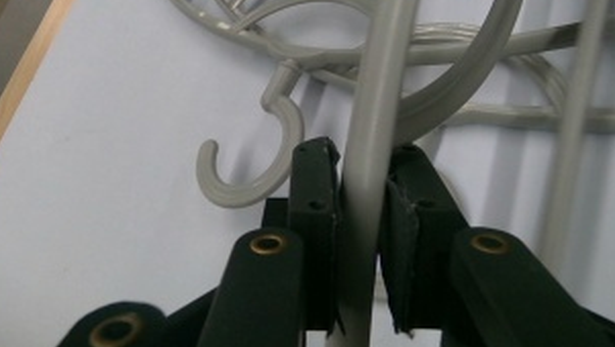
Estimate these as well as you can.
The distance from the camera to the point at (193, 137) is 279 millimetres.
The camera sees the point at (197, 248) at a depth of 247 millimetres.
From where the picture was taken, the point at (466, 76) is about 121 millimetres away.
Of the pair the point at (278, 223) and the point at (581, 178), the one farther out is the point at (581, 178).
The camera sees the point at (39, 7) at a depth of 1837 millimetres.
